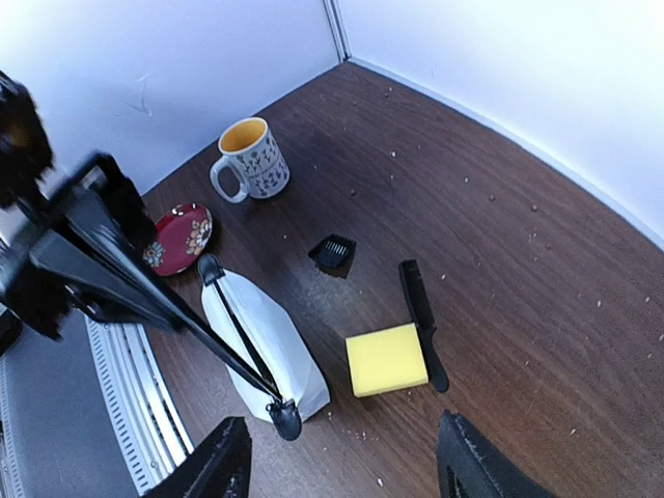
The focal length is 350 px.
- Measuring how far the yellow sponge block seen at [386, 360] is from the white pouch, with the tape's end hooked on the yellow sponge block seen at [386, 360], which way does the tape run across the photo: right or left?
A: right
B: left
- B: left
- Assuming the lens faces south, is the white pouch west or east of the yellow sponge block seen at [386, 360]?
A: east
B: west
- A: east
